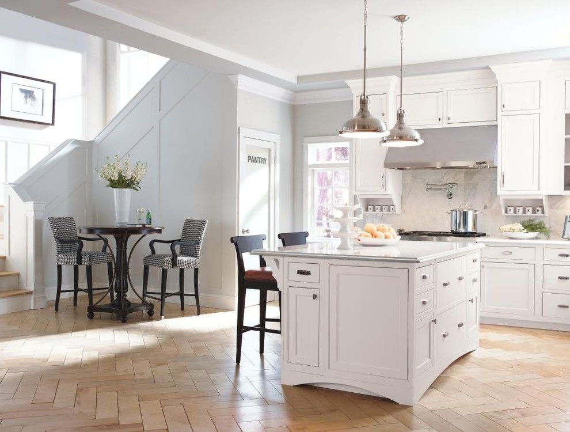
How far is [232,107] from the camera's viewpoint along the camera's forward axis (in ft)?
22.7

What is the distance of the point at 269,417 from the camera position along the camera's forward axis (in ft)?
11.1

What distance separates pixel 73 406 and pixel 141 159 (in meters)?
4.56

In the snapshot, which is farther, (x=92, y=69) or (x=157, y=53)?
(x=92, y=69)

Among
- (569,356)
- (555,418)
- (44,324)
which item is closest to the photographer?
(555,418)

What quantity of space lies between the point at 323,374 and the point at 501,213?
371cm

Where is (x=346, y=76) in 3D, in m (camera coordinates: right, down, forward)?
(0.72, -1.63, 7.03)

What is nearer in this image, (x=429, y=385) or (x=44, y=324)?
(x=429, y=385)

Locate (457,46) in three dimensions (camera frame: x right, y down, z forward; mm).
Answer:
(1698, -1670, 5914)

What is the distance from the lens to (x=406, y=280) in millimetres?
3574

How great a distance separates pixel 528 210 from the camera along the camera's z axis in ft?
21.0

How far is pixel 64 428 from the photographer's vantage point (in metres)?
3.20

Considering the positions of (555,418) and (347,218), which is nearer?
(555,418)

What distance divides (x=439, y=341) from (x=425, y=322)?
386 millimetres

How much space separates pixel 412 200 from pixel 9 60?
228 inches

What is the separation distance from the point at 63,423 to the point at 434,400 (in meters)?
2.18

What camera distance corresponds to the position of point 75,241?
677 cm

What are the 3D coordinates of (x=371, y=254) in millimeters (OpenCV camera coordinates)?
(545, 241, 3775)

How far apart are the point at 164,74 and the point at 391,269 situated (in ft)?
15.9

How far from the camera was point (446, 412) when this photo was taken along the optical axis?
3514mm

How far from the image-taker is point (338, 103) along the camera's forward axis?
777cm

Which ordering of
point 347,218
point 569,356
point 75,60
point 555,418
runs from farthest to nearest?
point 75,60 → point 569,356 → point 347,218 → point 555,418

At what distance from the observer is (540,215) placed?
253 inches
